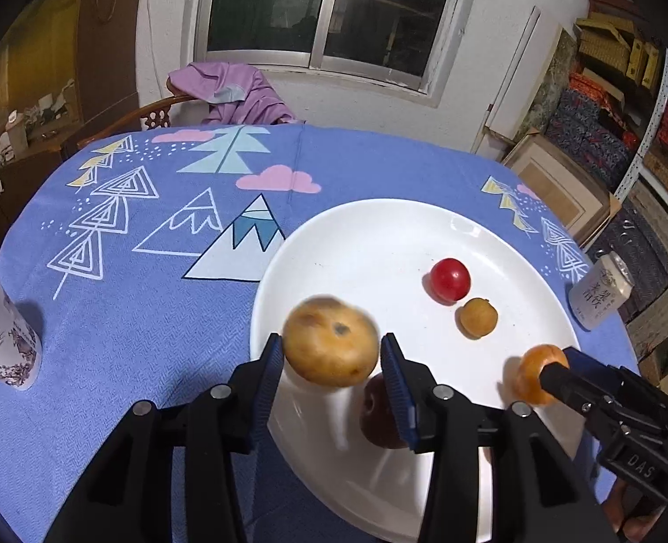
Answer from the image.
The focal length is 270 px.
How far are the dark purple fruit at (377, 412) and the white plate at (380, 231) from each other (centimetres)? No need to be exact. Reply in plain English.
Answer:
It's about 14 cm.
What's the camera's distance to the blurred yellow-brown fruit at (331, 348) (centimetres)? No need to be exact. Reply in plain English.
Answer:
The camera is 10 cm from the blurred yellow-brown fruit at (331, 348).
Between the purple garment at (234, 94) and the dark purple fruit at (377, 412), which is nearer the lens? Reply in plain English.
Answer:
I'd say the dark purple fruit.
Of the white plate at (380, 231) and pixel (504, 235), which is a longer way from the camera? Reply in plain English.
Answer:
Pixel (504, 235), it's more distant.
